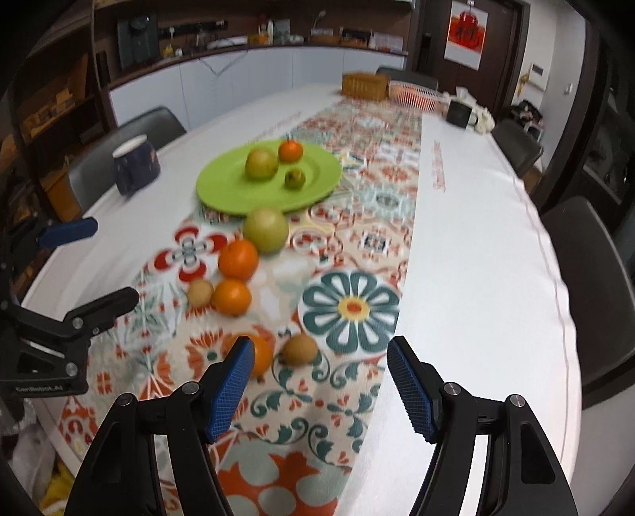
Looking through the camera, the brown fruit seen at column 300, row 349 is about 17.8 centimetres away.
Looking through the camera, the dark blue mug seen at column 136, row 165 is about 31.2 centimetres away.
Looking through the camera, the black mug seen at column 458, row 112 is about 62.4 centimetres away.
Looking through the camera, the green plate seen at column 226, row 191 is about 32.2 centimetres away.
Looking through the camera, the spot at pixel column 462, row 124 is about 64.9 centimetres away.
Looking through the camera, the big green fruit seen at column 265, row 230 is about 23.5 centimetres away.
